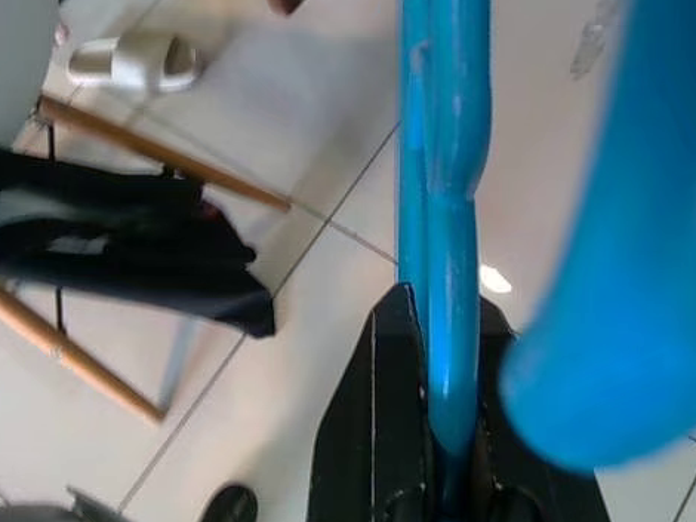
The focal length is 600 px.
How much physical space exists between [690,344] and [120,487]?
89.3 cm

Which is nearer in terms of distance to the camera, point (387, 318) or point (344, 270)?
point (387, 318)

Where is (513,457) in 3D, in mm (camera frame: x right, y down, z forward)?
(19, 22, 68)

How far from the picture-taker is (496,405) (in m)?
0.073

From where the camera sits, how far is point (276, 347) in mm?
826

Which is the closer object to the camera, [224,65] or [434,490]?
[434,490]

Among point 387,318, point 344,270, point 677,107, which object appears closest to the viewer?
point 677,107

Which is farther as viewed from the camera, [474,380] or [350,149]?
[350,149]

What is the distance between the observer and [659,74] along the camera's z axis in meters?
0.063

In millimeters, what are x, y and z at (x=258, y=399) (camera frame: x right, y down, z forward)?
(-120, 183, 815)

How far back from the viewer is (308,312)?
2.708 feet

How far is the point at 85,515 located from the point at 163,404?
0.417 metres

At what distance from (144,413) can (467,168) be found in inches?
33.33

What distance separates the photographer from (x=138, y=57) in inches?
39.93

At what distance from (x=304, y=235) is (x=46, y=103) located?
1.215 ft

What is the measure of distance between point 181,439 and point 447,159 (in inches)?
33.02

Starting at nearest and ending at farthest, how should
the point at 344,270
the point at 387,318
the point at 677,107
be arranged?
the point at 677,107, the point at 387,318, the point at 344,270

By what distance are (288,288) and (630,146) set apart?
0.791m

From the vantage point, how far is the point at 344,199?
2.865ft

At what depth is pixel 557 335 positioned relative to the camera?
2.74 inches

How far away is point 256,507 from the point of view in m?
0.779

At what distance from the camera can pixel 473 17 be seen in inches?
2.58

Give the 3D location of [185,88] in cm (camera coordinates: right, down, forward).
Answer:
(-28.4, -30.4, 102.9)
